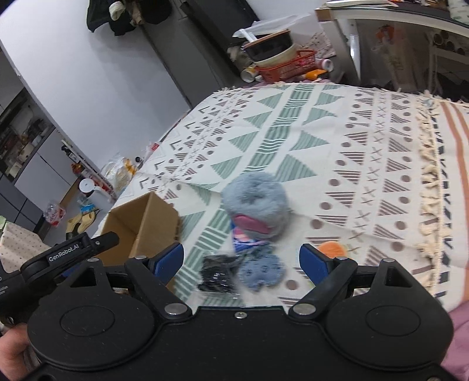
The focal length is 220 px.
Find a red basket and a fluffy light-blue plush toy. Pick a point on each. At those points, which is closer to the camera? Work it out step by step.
Red basket: pixel (303, 64), depth ≈ 59.6 cm
Fluffy light-blue plush toy: pixel (254, 199), depth ≈ 28.8 cm
Comparison: 28.8 < 59.6
Answer: fluffy light-blue plush toy
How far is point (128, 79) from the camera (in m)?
1.27
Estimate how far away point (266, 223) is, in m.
0.28
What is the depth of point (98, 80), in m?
1.10
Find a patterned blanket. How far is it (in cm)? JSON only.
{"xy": [351, 155], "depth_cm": 35.5}
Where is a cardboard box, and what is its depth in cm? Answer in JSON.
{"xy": [145, 222], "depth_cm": 33.5}
